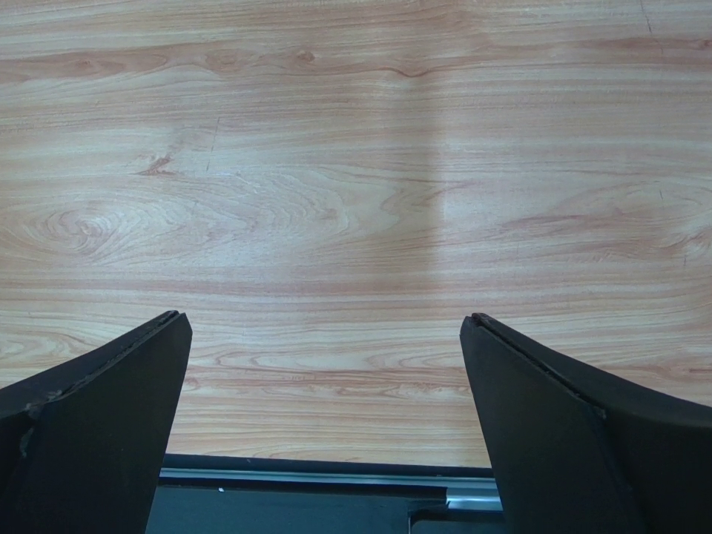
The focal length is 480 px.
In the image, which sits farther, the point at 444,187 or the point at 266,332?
the point at 266,332

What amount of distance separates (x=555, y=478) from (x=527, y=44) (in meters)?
0.24

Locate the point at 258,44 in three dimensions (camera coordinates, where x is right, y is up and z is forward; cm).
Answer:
(-5.6, 12.6, 26.6)

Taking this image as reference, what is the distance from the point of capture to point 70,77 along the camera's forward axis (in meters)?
0.28

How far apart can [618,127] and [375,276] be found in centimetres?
15.6

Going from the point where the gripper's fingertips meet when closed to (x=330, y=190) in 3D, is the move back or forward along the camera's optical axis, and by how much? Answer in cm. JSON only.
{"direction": "forward", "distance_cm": 13.5}

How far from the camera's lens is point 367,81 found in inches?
10.55

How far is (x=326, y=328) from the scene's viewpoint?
1.002 ft

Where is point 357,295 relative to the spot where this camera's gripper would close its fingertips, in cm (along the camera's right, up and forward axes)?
(1.1, -0.1, 15.0)

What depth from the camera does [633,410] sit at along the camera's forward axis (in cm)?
7.6

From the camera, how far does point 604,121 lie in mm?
266

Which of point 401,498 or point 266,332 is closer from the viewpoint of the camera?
point 266,332

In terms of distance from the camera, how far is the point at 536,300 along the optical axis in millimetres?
293

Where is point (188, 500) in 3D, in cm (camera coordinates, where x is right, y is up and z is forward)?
(-12.3, -17.2, 34.2)

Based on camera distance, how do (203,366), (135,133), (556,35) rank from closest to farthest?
(556,35) < (135,133) < (203,366)

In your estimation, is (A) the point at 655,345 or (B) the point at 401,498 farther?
(B) the point at 401,498

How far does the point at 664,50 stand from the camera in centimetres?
25.7

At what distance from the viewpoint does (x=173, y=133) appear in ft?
0.92

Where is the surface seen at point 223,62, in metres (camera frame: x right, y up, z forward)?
(-0.077, 0.118, 0.270)

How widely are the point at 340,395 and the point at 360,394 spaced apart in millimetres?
13

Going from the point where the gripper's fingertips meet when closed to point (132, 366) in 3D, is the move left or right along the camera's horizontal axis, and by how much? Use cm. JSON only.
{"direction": "left", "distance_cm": 4.0}

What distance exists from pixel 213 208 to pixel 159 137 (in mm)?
54

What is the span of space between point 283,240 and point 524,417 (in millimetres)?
210

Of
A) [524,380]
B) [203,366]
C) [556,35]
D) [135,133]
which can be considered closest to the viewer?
[524,380]

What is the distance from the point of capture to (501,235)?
0.934ft

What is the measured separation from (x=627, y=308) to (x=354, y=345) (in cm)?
16.4

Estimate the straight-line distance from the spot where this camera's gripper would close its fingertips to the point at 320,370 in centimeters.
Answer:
17.2
